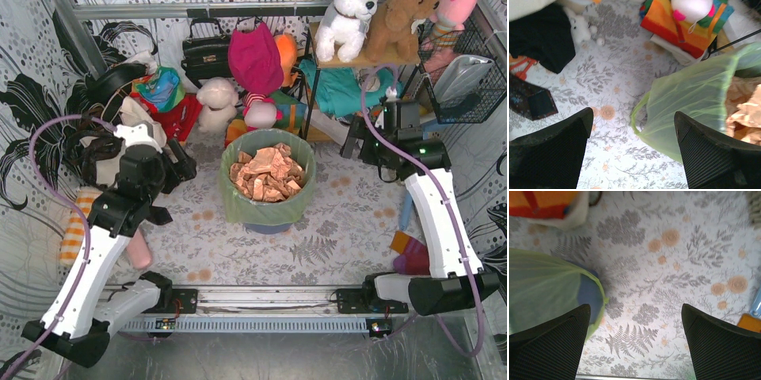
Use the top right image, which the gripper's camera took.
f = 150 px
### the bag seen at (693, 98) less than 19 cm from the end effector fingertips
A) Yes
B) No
A

